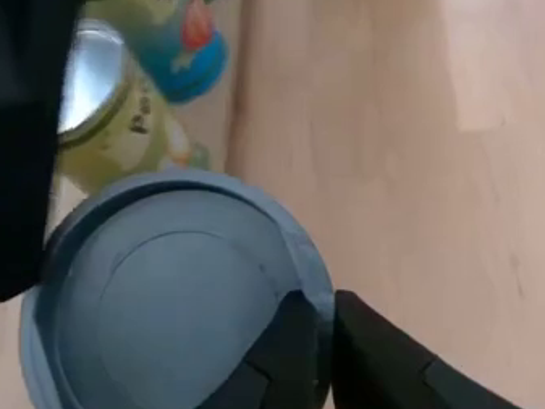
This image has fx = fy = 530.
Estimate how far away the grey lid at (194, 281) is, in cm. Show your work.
Real span ≈ 6.2 cm
Opposite edges: (22, 359), (302, 233)
Apparent span = √((302 - 22)² + (359 - 233)²) = 307 px
Distance = focal length · real span / apparent span = 530 · 6.2 / 307 = 10.7 cm
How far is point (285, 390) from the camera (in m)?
0.065
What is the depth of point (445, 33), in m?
0.355
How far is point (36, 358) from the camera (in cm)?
10.5
